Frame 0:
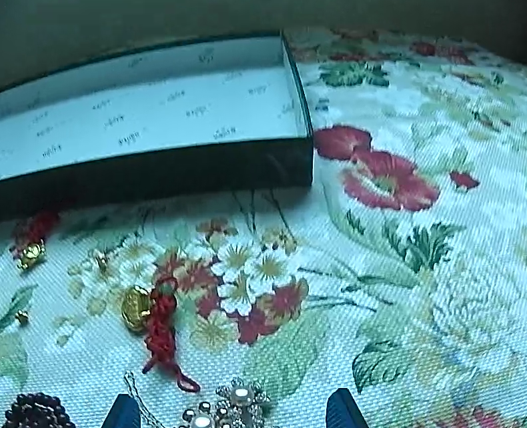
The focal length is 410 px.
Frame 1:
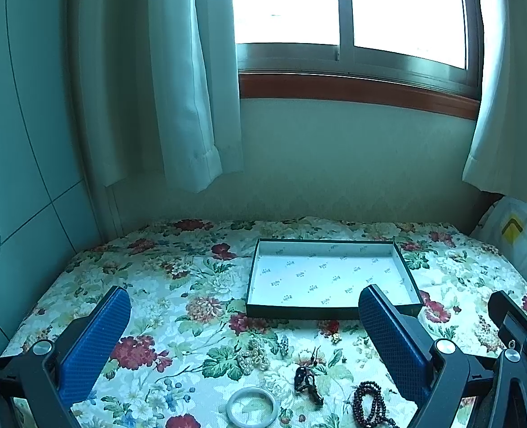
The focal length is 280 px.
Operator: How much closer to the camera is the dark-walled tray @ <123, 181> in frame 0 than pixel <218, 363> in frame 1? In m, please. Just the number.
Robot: 0.139
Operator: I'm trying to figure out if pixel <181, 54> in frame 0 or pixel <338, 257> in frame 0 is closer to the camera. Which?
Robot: pixel <338, 257> in frame 0
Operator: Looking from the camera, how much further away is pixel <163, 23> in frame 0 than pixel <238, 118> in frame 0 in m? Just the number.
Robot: 0.263
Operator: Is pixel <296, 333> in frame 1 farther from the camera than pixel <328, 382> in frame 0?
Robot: Yes
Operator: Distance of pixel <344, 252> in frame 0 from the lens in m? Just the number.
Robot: 0.208
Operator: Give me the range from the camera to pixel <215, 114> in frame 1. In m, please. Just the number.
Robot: 0.623
